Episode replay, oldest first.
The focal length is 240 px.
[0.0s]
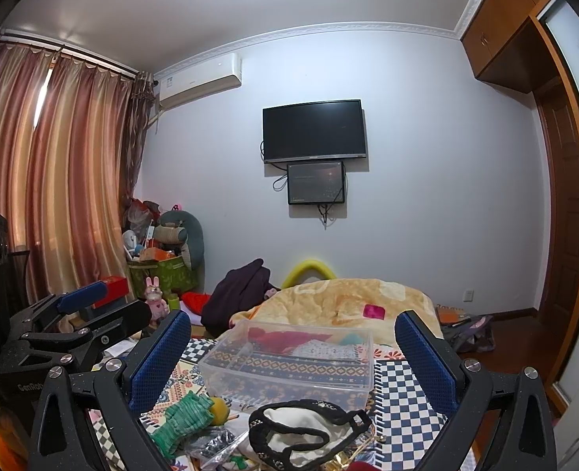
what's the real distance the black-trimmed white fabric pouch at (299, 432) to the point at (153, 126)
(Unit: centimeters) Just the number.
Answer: 265.7
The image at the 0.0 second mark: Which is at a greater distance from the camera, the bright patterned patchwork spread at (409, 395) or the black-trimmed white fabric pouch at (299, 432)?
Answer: bright patterned patchwork spread
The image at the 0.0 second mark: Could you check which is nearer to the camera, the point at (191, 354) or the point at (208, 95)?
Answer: point at (191, 354)
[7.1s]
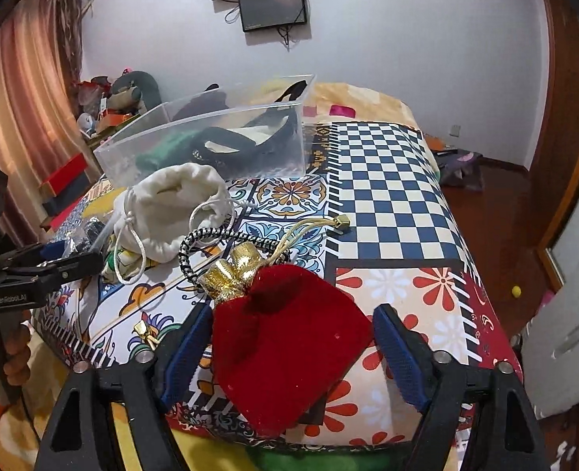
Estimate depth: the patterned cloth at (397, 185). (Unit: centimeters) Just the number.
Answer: 19.8
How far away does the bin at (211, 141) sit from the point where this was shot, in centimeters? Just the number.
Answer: 20.1
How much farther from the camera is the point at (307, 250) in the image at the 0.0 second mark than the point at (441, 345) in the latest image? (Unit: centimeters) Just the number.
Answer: 169.1
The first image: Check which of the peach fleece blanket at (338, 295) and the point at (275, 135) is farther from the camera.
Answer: point at (275, 135)
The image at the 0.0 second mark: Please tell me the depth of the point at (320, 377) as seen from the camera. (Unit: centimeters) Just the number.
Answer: 37.7
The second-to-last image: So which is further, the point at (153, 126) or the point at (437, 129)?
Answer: point at (153, 126)
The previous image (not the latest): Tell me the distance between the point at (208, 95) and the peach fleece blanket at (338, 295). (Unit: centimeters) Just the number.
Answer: 198.7
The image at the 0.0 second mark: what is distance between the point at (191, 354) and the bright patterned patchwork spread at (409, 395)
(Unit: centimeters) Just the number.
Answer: 44.0
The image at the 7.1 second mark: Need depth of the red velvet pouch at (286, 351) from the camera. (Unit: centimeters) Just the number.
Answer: 10.3
